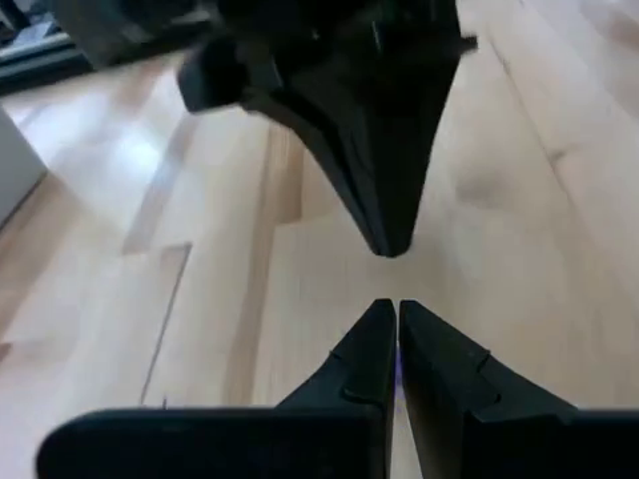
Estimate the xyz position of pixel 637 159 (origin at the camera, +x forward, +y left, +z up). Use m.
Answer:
(0.174, -0.137, 0.035)

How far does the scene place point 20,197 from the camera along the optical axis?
0.30 m

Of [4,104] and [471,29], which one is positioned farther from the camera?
[4,104]

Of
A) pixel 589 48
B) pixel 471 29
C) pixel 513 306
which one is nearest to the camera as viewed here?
pixel 513 306

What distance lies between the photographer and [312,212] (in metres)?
0.21

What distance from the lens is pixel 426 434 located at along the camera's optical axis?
0.253ft

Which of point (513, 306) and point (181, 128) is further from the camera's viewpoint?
point (181, 128)

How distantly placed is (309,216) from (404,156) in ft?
0.23

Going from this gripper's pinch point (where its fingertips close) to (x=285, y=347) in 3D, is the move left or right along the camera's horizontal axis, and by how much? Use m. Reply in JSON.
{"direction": "left", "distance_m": 0.032}

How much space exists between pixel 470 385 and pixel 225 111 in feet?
0.94

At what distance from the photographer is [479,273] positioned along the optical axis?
15.9cm

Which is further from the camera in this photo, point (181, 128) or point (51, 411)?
point (181, 128)

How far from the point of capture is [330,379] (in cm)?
6.5

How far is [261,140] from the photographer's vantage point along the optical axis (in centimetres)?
27.1

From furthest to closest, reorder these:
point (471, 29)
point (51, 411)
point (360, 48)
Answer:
1. point (471, 29)
2. point (51, 411)
3. point (360, 48)

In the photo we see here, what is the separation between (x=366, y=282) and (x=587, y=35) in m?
0.22

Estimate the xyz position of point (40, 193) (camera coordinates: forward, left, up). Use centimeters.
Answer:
(30.4, 18.5, 3.1)

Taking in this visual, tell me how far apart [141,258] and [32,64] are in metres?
0.37

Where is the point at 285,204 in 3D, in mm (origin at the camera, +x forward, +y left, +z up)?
(222, 17, 18)

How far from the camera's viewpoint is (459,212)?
18.3 cm

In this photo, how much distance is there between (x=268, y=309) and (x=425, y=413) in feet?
0.35

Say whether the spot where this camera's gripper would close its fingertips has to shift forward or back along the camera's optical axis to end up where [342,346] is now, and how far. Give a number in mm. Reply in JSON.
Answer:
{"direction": "back", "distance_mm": 30}

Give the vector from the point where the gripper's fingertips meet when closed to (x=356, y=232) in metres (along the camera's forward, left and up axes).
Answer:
(0.085, 0.003, 0.023)

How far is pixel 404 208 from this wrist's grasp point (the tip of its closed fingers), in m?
0.06

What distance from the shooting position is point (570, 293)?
0.465ft

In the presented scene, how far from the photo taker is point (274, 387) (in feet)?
0.50

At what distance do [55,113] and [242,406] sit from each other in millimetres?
363
